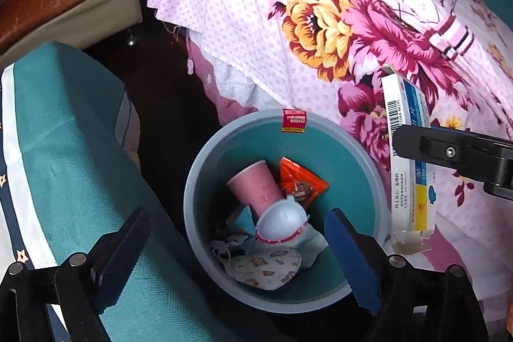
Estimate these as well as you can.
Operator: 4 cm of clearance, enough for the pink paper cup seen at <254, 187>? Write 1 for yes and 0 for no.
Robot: 0
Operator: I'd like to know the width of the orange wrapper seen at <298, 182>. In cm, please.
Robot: 4.6 cm.
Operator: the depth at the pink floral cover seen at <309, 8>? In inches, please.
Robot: 9.8 in.
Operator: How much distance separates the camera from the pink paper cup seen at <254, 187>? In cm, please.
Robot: 33.6 cm.
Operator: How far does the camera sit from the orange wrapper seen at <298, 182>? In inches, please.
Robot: 13.9 in.
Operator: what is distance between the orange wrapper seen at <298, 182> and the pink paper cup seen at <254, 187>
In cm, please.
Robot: 7.0 cm.
